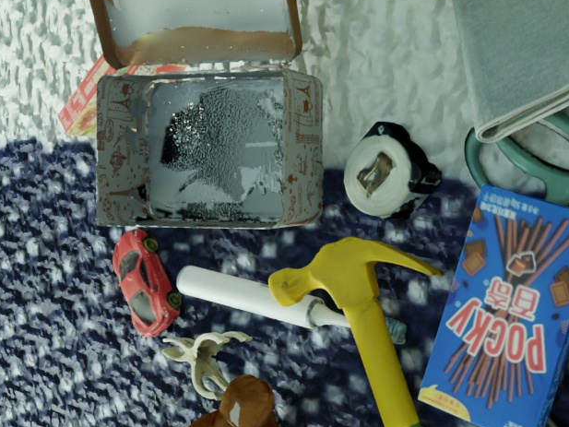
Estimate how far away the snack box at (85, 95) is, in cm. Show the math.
Opposite edges: (69, 135), (169, 64)
True size across the view: about 11.4 cm
Size in the image = sqrt((169 - 69)^2 + (135 - 64)^2) = 123 px
Focal length: about 850 px
Distance = focal length * true size / size in the image = 850 * 11.4 / 123 = 78.8 cm
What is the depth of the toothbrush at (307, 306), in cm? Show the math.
Opposite edges: (177, 277), (404, 337)
True size across the view: about 19.4 cm
Size in the image = sqrt((404 - 177)^2 + (337 - 277)^2) = 235 px
Distance = focal length * true size / size in the image = 850 * 19.4 / 235 = 70.2 cm
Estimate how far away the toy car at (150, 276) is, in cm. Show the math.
Opposite edges: (128, 231), (163, 330)
True size across the view: about 10.0 cm
Size in the image = sqrt((163 - 128)^2 + (330 - 231)^2) = 105 px
Distance = focal length * true size / size in the image = 850 * 10.0 / 105 = 81.0 cm
